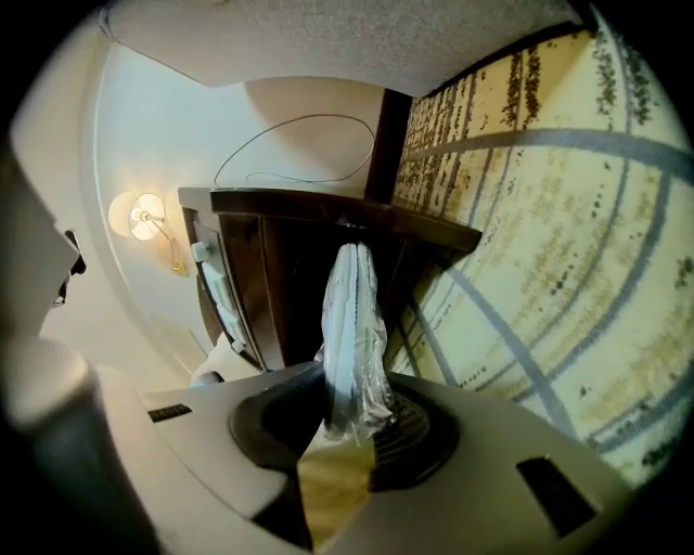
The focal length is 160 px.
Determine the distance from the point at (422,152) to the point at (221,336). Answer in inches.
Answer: 47.0 inches
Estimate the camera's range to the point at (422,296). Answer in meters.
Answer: 0.343 meters
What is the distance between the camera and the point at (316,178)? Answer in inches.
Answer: 23.3 inches
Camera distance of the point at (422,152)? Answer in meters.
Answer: 0.371 meters
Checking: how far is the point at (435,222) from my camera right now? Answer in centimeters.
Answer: 19.1 centimeters
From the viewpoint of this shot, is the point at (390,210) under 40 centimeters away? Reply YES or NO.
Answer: YES
